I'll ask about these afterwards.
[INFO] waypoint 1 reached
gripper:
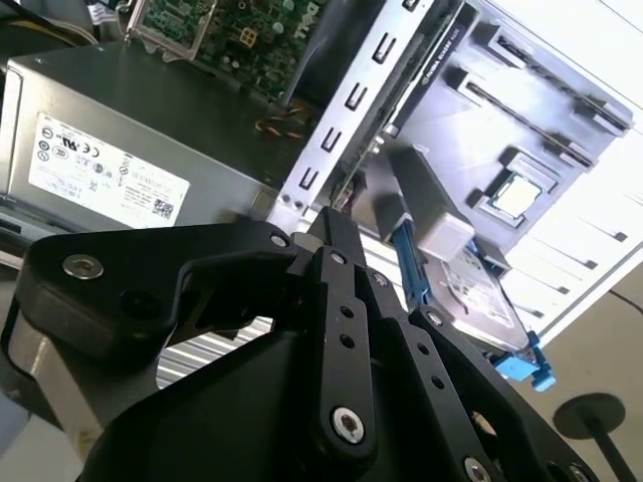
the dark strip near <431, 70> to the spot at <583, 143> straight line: 0.188 meters
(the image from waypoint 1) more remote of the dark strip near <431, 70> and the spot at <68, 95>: The dark strip near <431, 70>
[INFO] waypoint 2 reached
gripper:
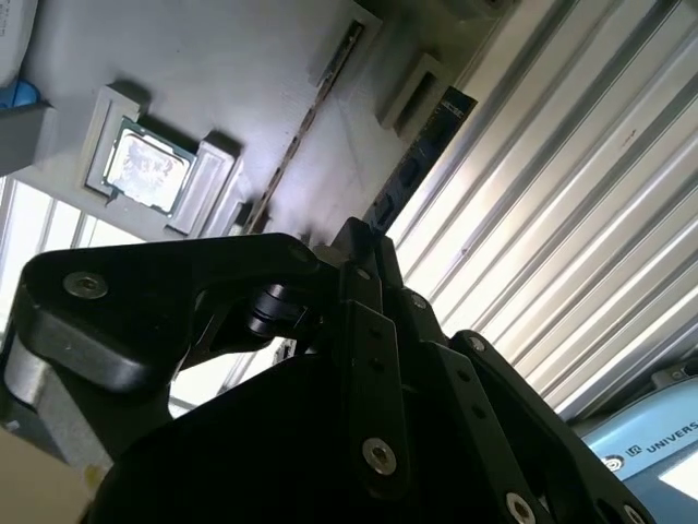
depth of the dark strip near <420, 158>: 0.141 meters
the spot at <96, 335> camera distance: 0.065 meters
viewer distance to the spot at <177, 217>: 0.221 meters
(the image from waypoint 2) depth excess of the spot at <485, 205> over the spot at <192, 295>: 0.154 meters
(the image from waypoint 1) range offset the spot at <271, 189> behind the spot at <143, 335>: 0.147 meters
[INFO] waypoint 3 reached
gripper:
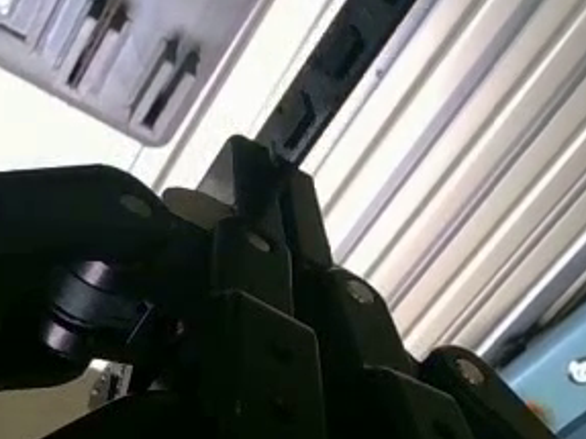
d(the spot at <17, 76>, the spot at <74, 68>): 0.041 meters
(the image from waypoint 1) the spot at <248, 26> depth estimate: 0.298 meters
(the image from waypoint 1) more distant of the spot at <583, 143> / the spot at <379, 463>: The spot at <583, 143>
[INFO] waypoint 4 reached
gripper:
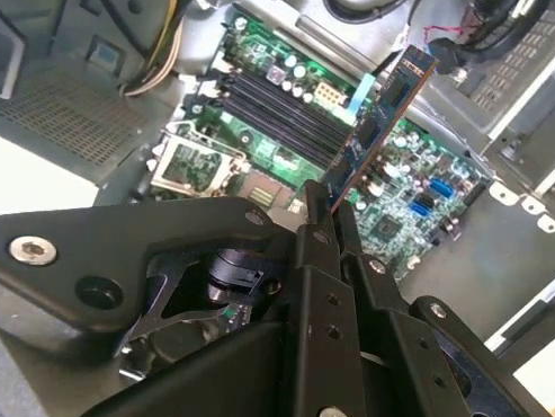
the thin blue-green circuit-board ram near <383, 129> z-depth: 0.141 meters
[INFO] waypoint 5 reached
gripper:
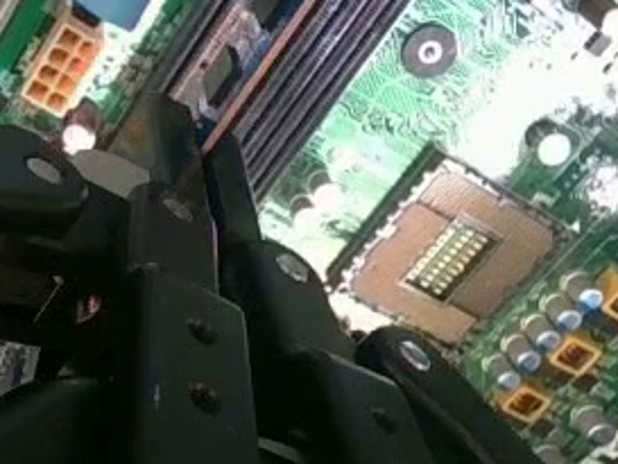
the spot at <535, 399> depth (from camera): 0.249 meters
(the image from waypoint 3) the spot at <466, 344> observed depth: 0.446 meters
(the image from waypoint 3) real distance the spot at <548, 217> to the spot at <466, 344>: 0.083 meters
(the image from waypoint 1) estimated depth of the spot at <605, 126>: 0.321 meters
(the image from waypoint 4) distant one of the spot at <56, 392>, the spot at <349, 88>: The spot at <349, 88>
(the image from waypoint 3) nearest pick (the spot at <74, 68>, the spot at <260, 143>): The spot at <260, 143>
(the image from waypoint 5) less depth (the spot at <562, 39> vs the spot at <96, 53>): The spot at <96, 53>
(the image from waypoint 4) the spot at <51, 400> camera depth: 0.062 meters
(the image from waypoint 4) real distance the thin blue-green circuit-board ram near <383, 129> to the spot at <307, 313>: 0.079 meters
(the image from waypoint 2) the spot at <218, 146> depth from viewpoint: 0.204 meters
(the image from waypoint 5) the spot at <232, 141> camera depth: 0.155 meters
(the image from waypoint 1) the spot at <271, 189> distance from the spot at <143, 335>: 0.153 meters
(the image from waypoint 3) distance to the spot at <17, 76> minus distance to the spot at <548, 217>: -0.062 meters
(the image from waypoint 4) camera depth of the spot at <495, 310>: 0.295 meters
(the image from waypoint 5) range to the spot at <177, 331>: 0.090 meters
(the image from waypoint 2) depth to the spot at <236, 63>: 0.195 meters
